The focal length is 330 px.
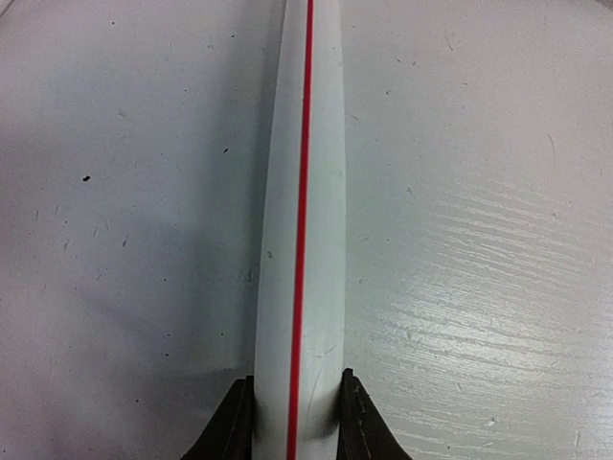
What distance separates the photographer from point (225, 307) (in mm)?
107

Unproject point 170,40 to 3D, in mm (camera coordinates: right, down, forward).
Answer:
(-71, -101, 151)

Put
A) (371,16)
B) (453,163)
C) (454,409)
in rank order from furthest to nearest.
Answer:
(371,16), (453,163), (454,409)

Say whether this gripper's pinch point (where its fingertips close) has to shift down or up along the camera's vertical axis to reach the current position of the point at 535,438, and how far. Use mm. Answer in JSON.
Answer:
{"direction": "down", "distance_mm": 29}

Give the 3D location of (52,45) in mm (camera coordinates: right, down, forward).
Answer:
(-187, -135, 172)

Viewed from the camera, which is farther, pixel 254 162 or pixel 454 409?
pixel 254 162

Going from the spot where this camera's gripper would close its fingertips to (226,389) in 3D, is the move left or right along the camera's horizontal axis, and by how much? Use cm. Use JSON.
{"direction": "left", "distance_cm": 2.5}

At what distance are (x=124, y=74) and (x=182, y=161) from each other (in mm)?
76

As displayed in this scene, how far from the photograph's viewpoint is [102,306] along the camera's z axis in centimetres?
11.1

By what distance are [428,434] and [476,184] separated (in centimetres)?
9.2

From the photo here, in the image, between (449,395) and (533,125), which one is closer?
(449,395)

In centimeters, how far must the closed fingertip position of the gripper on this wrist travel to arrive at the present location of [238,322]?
3.0

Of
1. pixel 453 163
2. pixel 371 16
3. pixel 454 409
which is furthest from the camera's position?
pixel 371 16

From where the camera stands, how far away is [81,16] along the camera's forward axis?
0.178 m

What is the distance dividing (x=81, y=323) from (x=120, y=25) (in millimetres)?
181

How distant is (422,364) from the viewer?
96 millimetres

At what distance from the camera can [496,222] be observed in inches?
4.20

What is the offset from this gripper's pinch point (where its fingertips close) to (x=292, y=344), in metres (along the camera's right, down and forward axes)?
(-0.002, -0.016, 0.000)

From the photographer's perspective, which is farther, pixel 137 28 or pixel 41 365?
pixel 137 28

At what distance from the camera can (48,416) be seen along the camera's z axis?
0.099m

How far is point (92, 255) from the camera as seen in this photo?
0.118 meters

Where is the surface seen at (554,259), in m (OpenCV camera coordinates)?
(0.100, 0.014, 0.100)

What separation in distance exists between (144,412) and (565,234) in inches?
7.03

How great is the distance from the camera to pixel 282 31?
143 mm

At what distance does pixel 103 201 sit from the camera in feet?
0.409

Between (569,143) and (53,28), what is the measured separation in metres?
0.358

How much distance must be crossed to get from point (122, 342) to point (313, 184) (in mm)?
93
